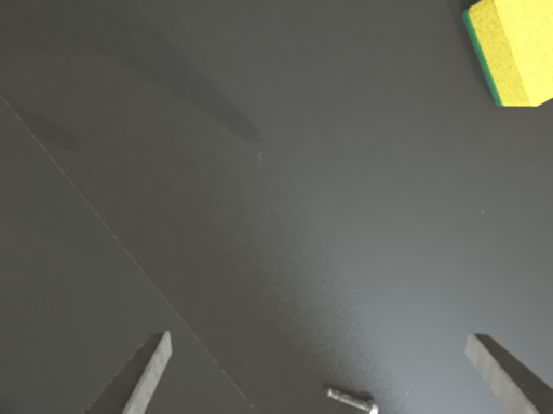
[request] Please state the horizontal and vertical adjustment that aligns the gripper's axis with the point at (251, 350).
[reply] Move 3.7 centimetres left and 11.0 centimetres down.
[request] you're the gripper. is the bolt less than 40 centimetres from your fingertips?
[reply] yep
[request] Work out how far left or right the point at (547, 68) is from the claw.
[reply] 13.1 centimetres right, approximately.
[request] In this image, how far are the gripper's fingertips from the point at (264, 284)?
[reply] Around 14.2 centimetres to the point at (264, 284).
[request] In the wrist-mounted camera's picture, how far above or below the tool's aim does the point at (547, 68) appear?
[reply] A correction of 9.8 centimetres up.
